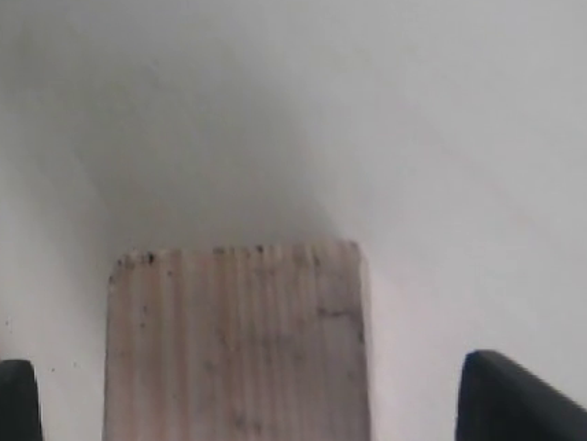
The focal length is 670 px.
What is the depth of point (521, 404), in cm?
9.6
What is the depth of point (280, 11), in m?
0.197
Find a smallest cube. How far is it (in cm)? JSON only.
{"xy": [237, 425], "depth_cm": 12.1}
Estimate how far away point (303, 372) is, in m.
0.121
